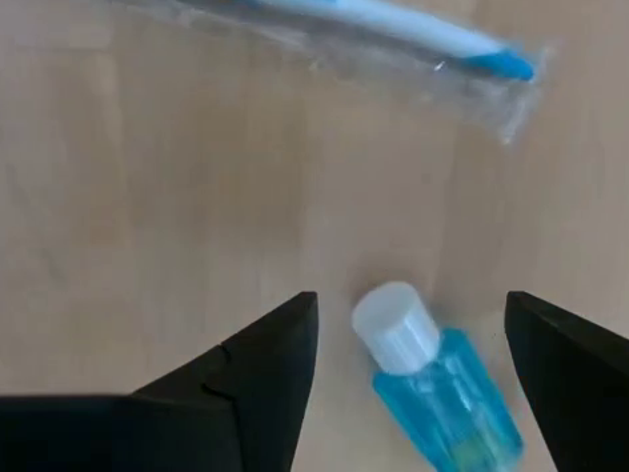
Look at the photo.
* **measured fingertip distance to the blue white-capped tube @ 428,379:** 42 millimeters
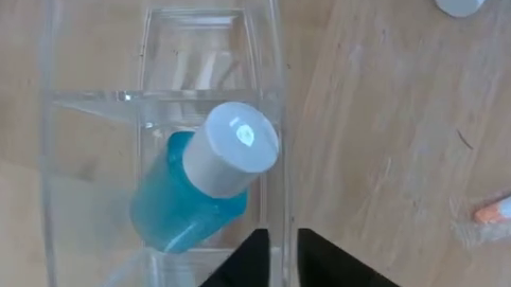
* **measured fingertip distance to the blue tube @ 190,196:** 32 millimeters
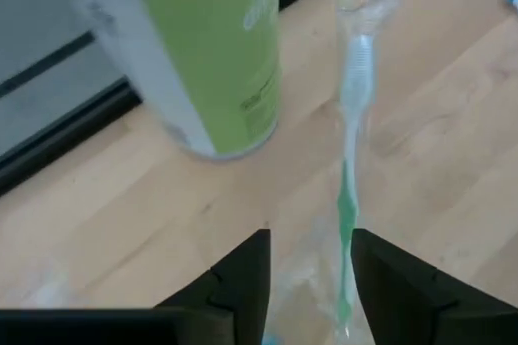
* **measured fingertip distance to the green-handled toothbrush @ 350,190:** 169 millimeters
